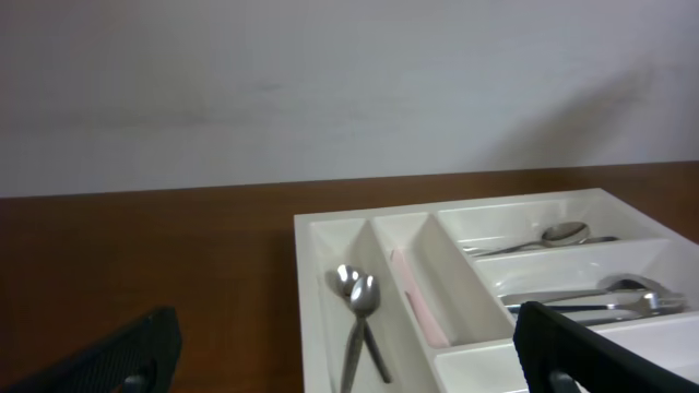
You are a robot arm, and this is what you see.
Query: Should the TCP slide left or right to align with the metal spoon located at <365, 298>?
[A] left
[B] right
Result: [B] right
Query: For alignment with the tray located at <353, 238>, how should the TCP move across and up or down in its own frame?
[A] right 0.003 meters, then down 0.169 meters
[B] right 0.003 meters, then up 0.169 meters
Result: [A] right 0.003 meters, then down 0.169 meters
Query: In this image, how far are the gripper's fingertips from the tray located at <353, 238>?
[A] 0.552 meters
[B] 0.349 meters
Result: [B] 0.349 meters
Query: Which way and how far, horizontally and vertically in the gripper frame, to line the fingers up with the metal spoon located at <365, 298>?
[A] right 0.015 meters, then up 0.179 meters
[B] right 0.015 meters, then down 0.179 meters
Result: [B] right 0.015 meters, then down 0.179 meters
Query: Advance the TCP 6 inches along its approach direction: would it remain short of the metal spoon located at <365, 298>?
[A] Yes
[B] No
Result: [A] Yes
